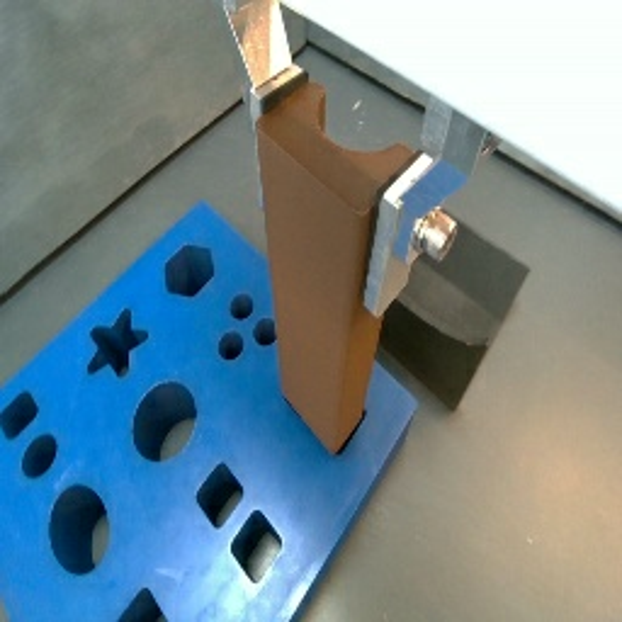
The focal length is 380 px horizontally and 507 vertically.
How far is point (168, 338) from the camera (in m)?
0.280
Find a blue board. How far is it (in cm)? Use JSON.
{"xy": [249, 513], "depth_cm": 22.5}
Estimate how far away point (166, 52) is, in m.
0.434
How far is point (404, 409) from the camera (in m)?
0.248
